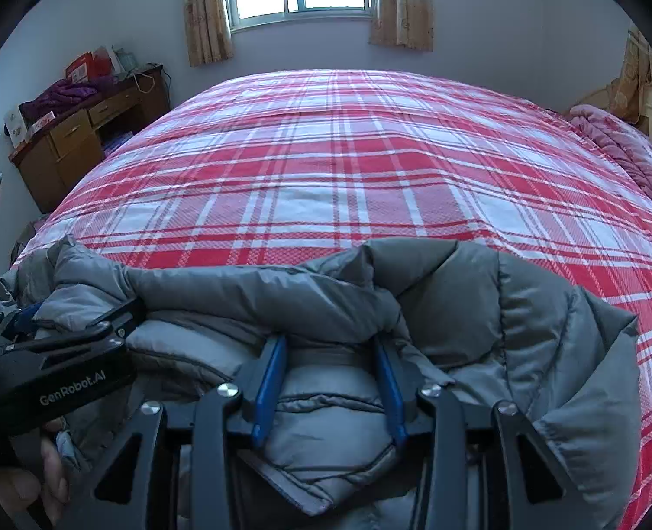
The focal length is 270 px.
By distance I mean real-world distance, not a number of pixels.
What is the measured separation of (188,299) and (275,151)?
0.624ft

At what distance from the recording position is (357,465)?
0.071m

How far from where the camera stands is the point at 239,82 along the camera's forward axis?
2.286ft

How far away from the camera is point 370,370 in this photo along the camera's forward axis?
0.107 meters

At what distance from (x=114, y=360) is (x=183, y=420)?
0.052 metres

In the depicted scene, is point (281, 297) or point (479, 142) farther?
point (479, 142)

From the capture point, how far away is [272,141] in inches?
10.74

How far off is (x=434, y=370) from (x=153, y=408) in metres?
0.106

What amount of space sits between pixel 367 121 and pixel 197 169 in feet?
0.711

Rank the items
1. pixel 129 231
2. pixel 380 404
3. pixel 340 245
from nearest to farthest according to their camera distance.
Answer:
pixel 380 404, pixel 340 245, pixel 129 231

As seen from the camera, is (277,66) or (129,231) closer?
(129,231)

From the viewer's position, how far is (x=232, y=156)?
0.254m

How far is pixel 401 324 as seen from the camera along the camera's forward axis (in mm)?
114

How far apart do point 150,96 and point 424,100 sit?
5.957 feet

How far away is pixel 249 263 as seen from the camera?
0.498 ft

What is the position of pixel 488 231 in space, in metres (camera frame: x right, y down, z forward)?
(0.113, -0.024, 0.160)

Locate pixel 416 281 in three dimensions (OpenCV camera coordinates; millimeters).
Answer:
(42, 7, 118)

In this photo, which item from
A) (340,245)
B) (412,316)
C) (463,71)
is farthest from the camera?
(463,71)

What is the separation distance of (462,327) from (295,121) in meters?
0.322

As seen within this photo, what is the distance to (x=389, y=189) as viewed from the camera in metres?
0.196

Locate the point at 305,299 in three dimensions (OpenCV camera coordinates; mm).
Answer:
(-9, 14, 110)

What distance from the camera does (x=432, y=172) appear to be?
21.3 cm

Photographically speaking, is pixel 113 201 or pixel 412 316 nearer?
pixel 412 316
